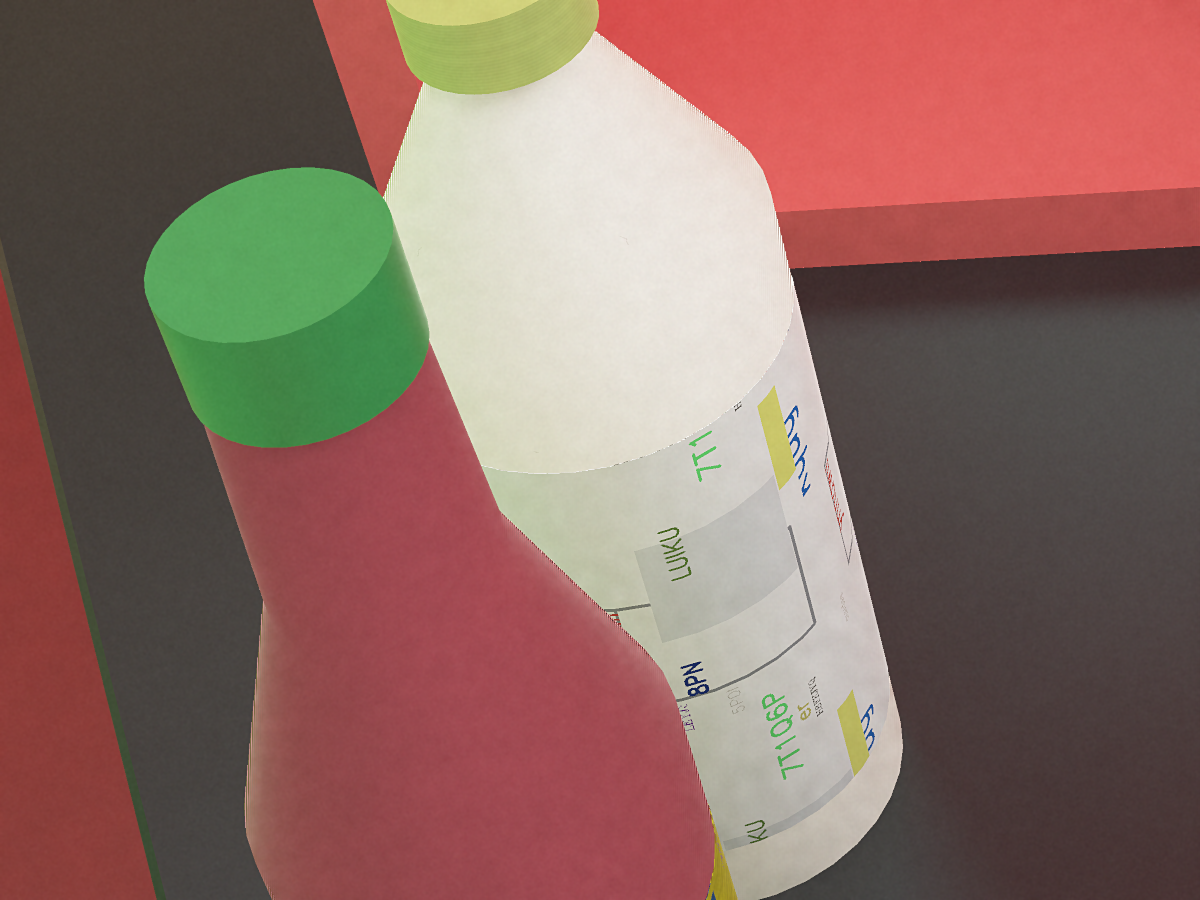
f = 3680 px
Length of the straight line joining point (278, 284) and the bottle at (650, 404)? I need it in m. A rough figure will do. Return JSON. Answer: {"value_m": 0.15}
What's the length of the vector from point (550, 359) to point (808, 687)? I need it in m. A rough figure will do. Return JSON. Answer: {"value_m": 0.09}
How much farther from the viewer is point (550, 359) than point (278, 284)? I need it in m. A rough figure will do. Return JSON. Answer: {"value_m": 0.13}
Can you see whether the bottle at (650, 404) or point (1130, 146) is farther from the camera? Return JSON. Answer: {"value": "point (1130, 146)"}
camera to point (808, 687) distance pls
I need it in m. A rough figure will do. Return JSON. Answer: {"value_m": 0.62}
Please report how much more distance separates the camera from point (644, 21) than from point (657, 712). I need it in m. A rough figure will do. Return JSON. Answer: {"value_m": 0.32}
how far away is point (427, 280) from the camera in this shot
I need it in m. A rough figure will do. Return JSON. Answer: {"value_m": 0.56}
